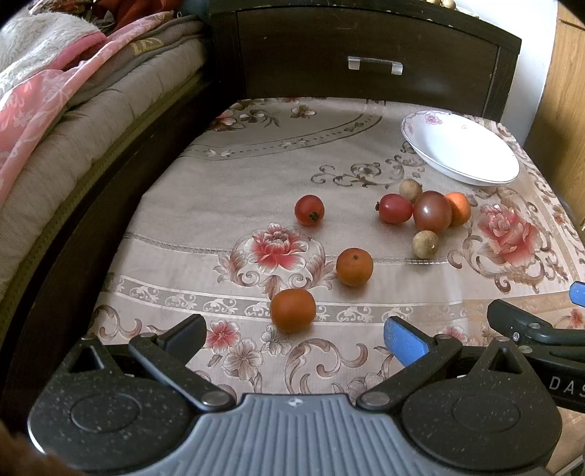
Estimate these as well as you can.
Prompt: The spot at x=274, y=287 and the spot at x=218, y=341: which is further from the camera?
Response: spot at x=274, y=287

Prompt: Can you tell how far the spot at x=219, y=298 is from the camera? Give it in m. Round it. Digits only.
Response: 0.22

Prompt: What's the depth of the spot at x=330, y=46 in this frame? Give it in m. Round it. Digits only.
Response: 0.35

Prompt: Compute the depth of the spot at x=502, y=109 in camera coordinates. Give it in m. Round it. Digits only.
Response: 0.36

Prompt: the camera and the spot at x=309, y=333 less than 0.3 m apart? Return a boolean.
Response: true

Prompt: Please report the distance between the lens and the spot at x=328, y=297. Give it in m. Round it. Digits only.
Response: 0.22

